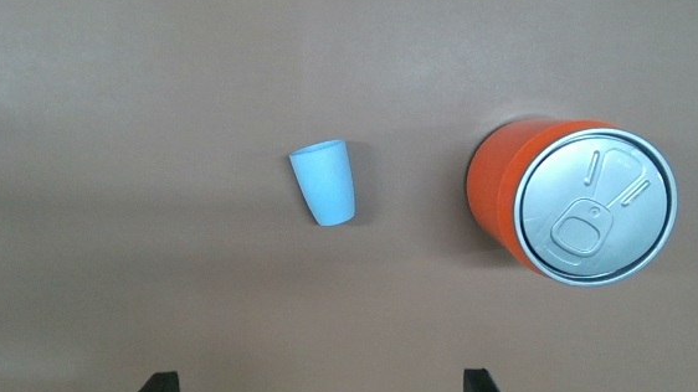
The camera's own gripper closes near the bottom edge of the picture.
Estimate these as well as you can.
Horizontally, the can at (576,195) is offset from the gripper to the right.
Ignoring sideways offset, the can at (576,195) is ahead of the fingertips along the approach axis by 32.5 centimeters.
